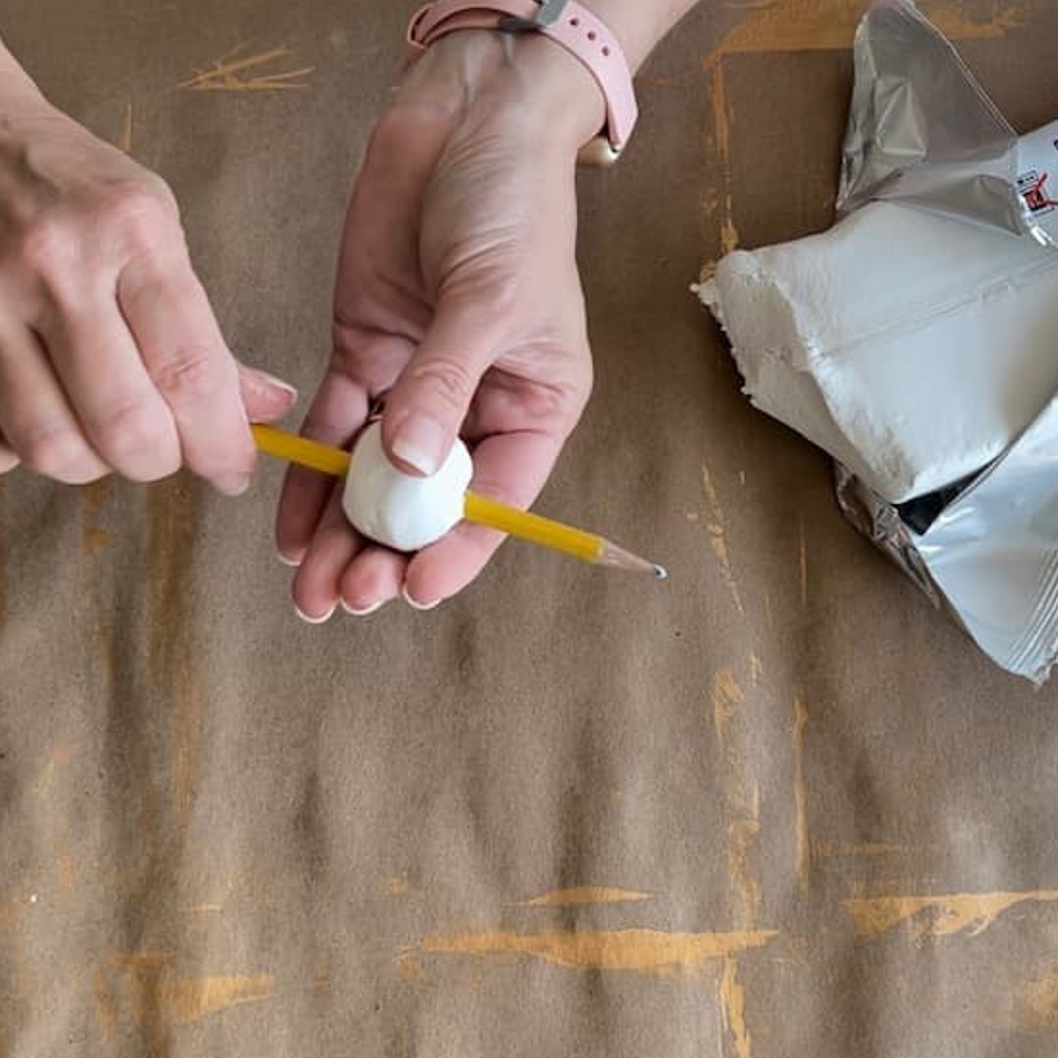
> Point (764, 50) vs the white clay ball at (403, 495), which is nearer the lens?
The white clay ball at (403, 495)
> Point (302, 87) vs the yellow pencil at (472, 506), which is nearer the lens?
The yellow pencil at (472, 506)
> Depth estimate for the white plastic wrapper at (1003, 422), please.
Around 73.2 centimetres
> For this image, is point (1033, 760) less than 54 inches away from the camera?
Yes
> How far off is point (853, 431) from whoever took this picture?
Around 73.7 centimetres
